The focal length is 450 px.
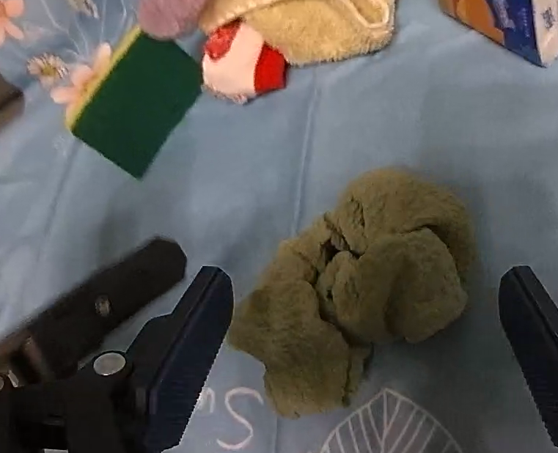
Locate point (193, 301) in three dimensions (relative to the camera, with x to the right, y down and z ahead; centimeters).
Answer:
(-2.0, 1.7, 10.2)

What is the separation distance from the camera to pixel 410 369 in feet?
0.508

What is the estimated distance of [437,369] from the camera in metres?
0.149

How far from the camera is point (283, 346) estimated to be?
14.9 centimetres

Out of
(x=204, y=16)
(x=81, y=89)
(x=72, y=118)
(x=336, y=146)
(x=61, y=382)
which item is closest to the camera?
(x=61, y=382)

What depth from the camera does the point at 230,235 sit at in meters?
0.233

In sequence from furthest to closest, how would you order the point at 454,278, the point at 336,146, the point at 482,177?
the point at 336,146
the point at 482,177
the point at 454,278

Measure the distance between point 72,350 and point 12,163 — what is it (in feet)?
1.481

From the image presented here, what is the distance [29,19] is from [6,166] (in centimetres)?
17.9

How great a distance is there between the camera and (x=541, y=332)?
8.1 centimetres

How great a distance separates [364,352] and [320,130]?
0.379ft

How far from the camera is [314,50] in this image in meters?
0.236

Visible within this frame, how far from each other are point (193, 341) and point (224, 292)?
0.021 m

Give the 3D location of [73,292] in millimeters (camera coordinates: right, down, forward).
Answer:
(-65, 22, 131)

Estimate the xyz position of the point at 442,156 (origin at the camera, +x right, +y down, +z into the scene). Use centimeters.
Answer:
(6.8, -2.9, 18.0)

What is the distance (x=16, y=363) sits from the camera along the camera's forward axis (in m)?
0.097

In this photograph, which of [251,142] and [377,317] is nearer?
[377,317]

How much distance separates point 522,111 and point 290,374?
0.457 feet

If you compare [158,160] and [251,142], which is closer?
[251,142]

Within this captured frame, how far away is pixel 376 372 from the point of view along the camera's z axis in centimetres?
16.2

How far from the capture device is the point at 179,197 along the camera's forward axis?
0.271 meters

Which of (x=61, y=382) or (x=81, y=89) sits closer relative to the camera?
(x=61, y=382)

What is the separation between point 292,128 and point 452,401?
15.9 centimetres
